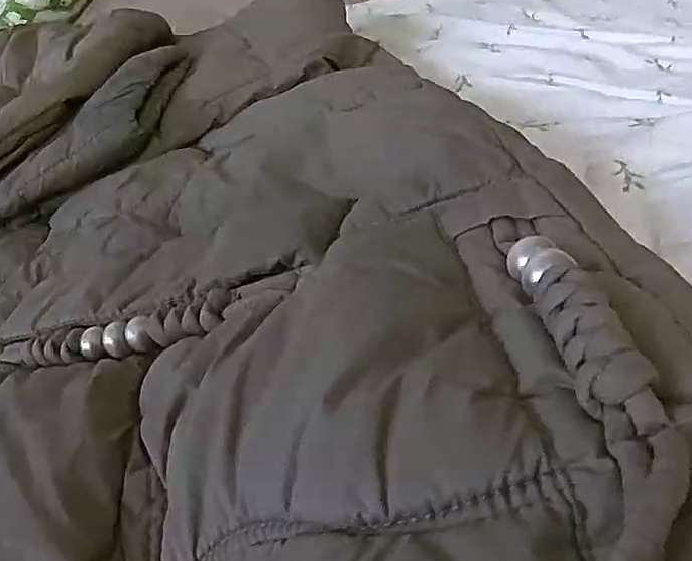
**Question:** Between the spot at 147,278 and the spot at 502,196, what's the distance?
[A] 0.058m
[B] 0.014m
[C] 0.116m
[D] 0.029m
**Answer:** C

**Question:** The spot at 135,279 is how far from the camera?
[A] 0.104m
[B] 0.779m
[C] 0.204m
[D] 0.399m
**Answer:** C

**Question:** Now determine: the spot at 147,278 or the spot at 101,520, which is farther from the camera?
[A] the spot at 147,278
[B] the spot at 101,520
**Answer:** A

**Question:** Distance, the spot at 623,494 to the spot at 101,520?
[A] 0.073m
[B] 0.112m
[C] 0.048m
**Answer:** B

**Question:** Camera distance of the spot at 85,534?
[A] 0.083m
[B] 0.124m
**Answer:** B

**Question:** ok so the spot at 502,196 and the spot at 623,494, which one is further away from the camera in this shot
[A] the spot at 502,196
[B] the spot at 623,494
**Answer:** A

